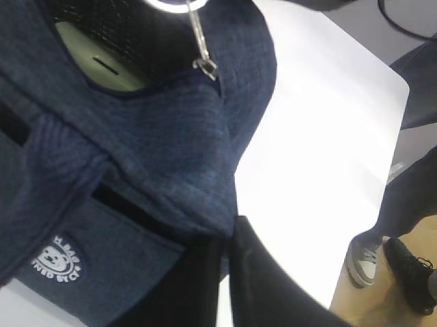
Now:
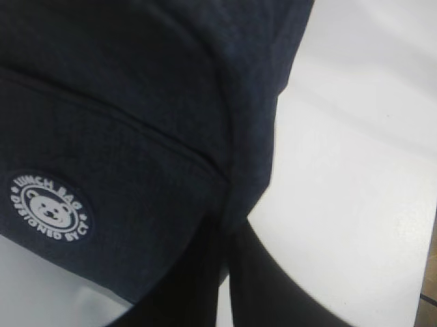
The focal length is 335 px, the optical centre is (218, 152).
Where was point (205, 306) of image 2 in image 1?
on the gripper
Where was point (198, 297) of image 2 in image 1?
on the gripper
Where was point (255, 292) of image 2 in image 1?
on the gripper
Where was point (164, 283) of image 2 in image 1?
on the gripper
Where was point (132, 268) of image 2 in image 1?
[103, 309]
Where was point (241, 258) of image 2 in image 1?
on the gripper
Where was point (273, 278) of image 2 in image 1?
on the gripper
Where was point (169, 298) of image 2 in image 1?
on the gripper
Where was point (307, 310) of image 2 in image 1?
on the gripper
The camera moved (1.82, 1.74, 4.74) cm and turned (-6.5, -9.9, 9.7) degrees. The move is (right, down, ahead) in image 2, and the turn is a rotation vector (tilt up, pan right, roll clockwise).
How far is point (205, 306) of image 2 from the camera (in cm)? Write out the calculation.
In image 1: it moves with the camera, so can't triangulate
Estimated depth ≈ 6.8 cm
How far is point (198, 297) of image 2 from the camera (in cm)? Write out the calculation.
In image 1: it moves with the camera, so can't triangulate
Estimated depth ≈ 7.1 cm
